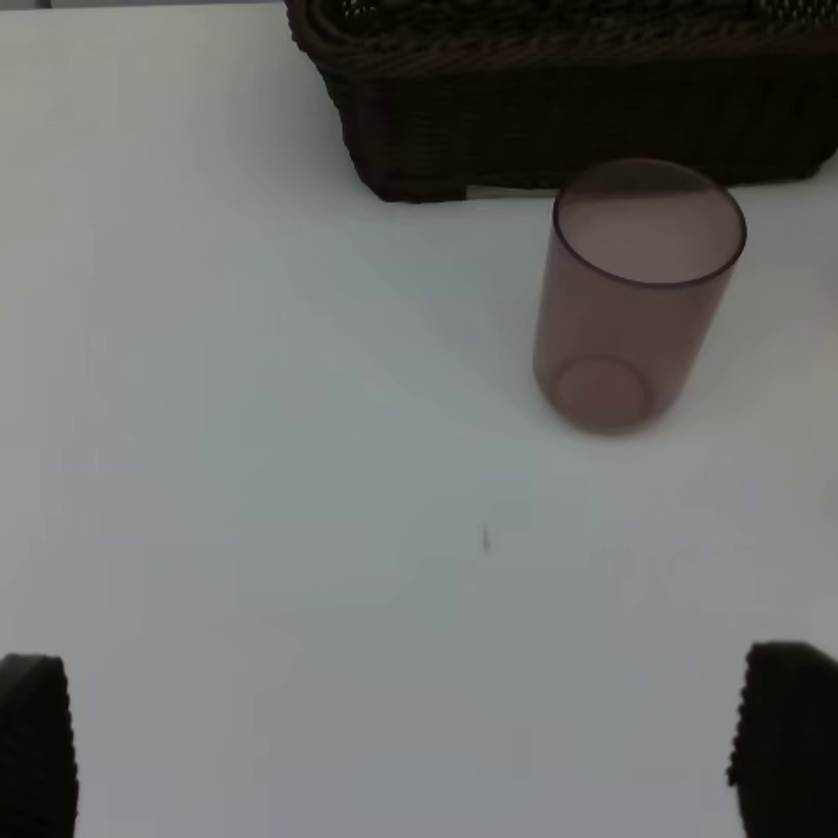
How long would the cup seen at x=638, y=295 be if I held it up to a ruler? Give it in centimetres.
11.1 centimetres
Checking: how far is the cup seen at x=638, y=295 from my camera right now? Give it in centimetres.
37.5 centimetres
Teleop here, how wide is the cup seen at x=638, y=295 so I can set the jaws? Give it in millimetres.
66 millimetres
